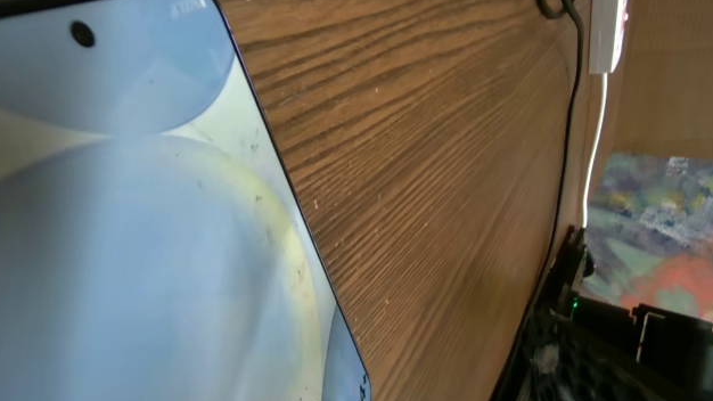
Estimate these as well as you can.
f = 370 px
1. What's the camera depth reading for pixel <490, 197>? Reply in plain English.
Pixel <490, 197> sits about 9.8 inches away.
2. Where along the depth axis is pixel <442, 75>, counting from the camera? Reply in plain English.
Close to 6.8 inches.
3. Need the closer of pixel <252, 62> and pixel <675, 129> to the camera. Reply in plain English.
Pixel <252, 62> is nearer.
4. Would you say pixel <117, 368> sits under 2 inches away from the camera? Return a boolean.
false
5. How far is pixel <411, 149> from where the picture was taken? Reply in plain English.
Depth: 6.4 inches.
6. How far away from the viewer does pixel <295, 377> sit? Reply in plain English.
The depth is 4.6 inches.
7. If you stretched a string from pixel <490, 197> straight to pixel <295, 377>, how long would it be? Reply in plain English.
Roughly 7.1 inches in a straight line.
